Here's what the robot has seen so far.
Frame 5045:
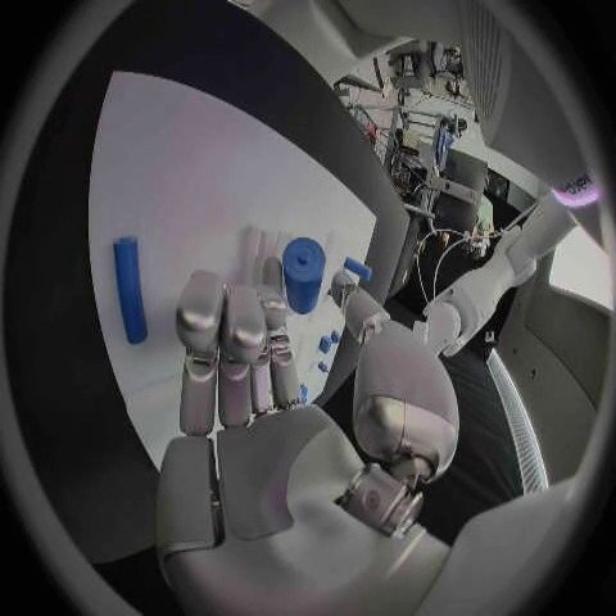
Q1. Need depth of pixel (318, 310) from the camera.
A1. approximately 242 mm

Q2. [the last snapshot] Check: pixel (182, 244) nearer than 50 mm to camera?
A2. no

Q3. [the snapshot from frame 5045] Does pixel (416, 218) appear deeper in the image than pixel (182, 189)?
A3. yes

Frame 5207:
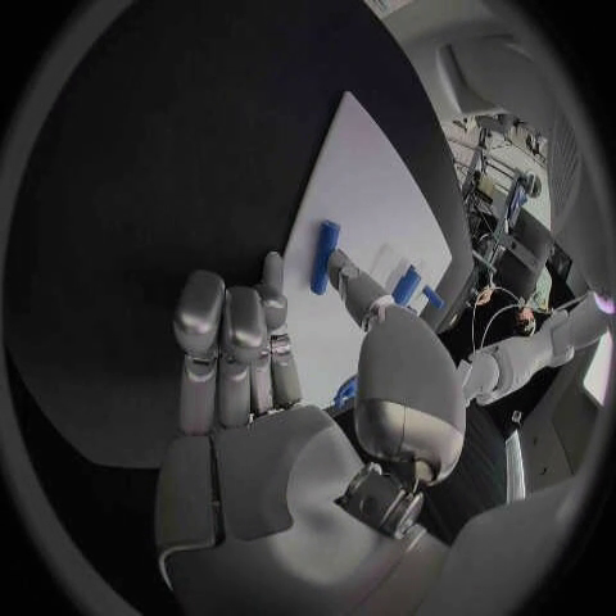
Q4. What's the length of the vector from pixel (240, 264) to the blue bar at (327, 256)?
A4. approximately 70 mm

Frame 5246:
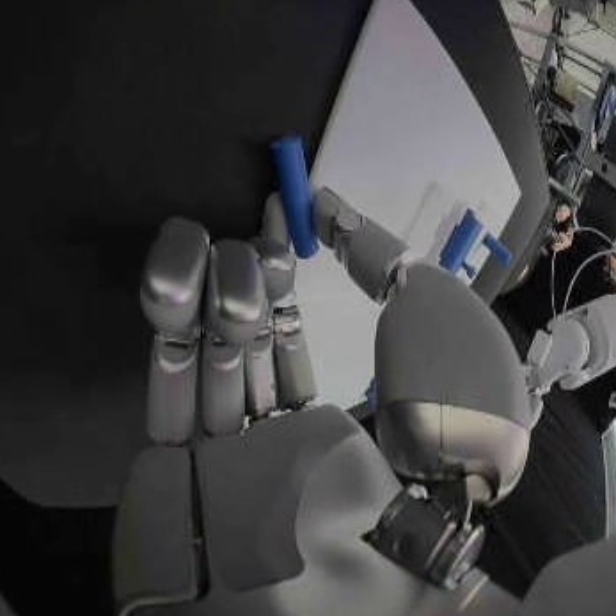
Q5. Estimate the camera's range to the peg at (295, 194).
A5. approximately 111 mm

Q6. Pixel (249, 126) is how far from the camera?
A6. approximately 99 mm

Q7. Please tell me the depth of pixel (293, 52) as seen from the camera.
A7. approximately 84 mm

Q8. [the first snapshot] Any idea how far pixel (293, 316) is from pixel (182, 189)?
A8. approximately 152 mm

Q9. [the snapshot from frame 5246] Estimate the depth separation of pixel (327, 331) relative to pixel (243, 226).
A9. approximately 79 mm

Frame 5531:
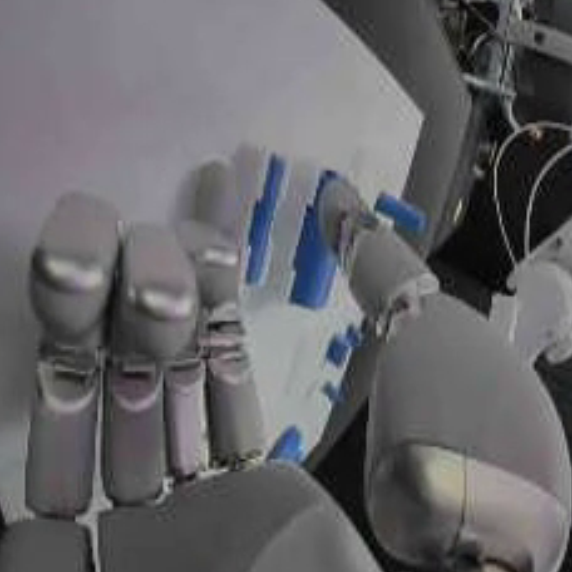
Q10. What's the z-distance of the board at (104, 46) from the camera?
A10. approximately 80 mm

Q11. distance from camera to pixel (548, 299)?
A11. approximately 329 mm

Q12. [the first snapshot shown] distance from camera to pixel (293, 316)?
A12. approximately 203 mm

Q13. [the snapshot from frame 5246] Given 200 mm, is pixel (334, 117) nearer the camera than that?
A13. yes

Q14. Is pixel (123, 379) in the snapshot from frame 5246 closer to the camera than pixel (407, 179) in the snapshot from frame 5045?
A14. yes

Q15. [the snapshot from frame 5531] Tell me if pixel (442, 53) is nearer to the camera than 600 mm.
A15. yes

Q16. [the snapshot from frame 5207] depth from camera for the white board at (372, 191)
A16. approximately 135 mm

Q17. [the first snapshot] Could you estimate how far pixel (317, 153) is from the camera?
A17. approximately 147 mm

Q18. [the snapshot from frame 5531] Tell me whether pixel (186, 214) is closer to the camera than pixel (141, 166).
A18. no

